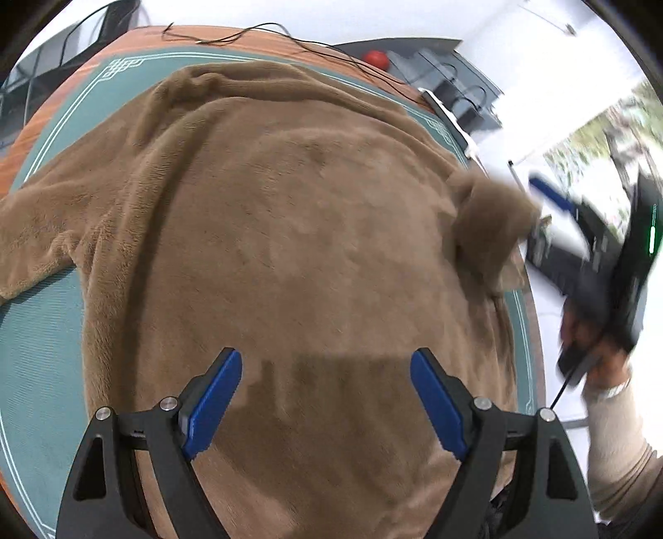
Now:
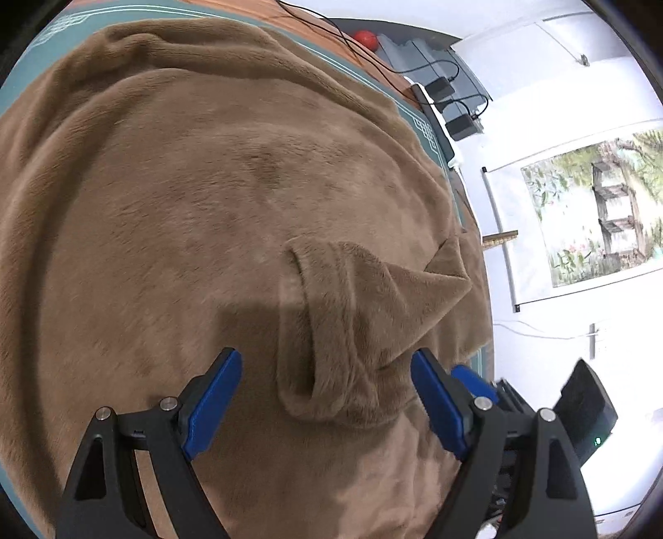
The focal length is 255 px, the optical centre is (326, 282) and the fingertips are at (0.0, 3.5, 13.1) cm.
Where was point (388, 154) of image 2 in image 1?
[404, 144]
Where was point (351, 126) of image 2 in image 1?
[370, 126]
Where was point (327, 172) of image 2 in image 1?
[359, 156]
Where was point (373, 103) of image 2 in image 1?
[383, 108]
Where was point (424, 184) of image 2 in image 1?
[437, 163]
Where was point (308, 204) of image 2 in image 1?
[349, 175]
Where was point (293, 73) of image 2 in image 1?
[321, 94]
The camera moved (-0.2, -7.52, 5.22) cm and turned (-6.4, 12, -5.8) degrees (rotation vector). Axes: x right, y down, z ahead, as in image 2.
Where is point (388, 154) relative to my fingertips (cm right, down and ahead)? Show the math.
Same point in image 1: (404, 144)
Lens distortion: too large to triangulate
Estimated depth ≈ 24.1 cm
Right of the camera ≈ 6.6 cm
Down from the camera ≈ -13.7 cm
Offset = (right, down, depth) - fingertips = (6.6, -13.7, 24.1) - (0.0, 3.5, 13.1) = (6.6, -17.2, 11.0) cm
Is that point where the fingertips would close? no
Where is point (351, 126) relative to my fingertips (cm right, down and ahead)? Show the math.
Same point in image 1: (370, 126)
Lens distortion: too large to triangulate
Estimated depth ≈ 21.4 cm
Right of the camera ≈ 2.4 cm
Down from the camera ≈ -15.2 cm
Offset = (right, down, depth) - fingertips = (2.4, -15.2, 21.4) - (0.0, 3.5, 13.1) = (2.4, -18.7, 8.3) cm
Is that point where the fingertips would close? no
